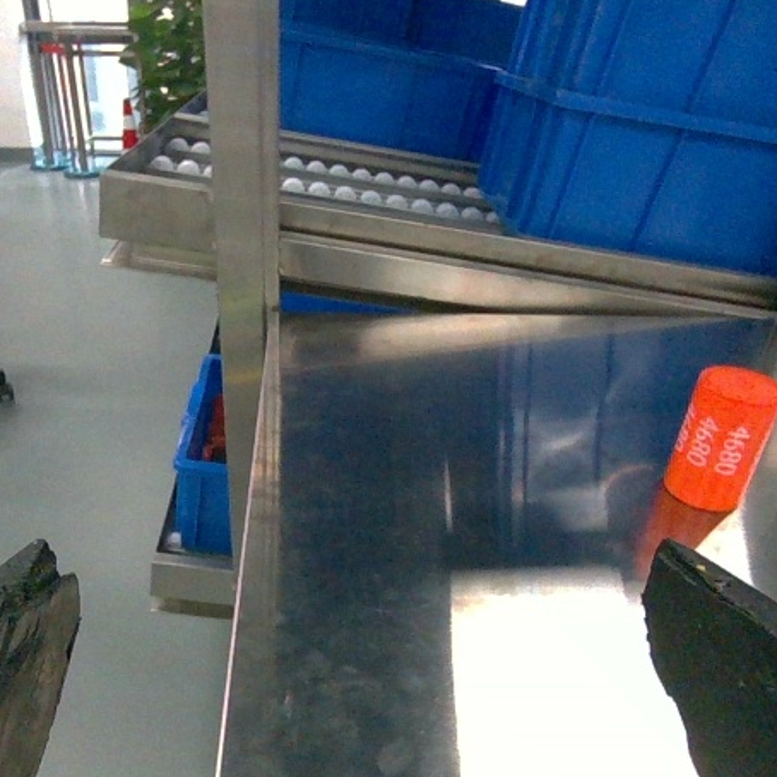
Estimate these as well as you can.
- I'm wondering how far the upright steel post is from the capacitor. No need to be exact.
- 18 inches
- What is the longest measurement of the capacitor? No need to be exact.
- 4 inches
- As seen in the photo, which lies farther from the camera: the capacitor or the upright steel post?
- The upright steel post
